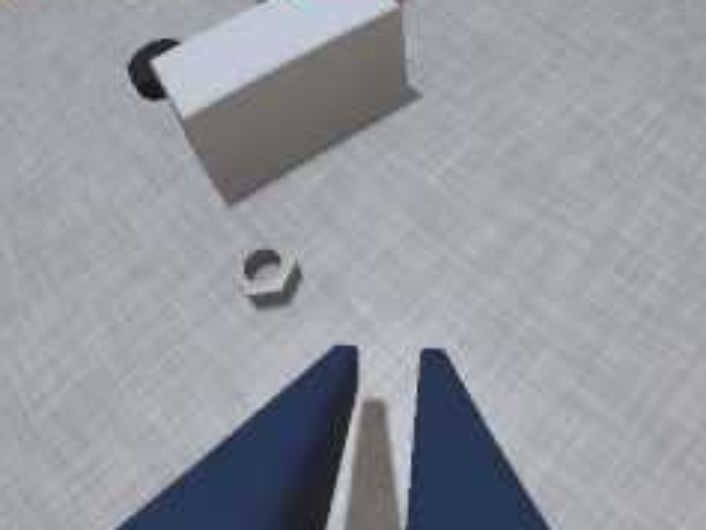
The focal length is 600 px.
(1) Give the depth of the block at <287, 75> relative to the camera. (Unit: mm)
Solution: 190 millimeters
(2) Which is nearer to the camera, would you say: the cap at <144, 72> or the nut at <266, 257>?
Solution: the nut
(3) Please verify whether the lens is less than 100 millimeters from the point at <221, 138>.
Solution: no
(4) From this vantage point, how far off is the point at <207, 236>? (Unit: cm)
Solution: 21.6 centimeters
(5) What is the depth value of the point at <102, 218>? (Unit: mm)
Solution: 226 millimeters
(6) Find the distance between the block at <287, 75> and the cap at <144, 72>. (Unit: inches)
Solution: 3.7 inches
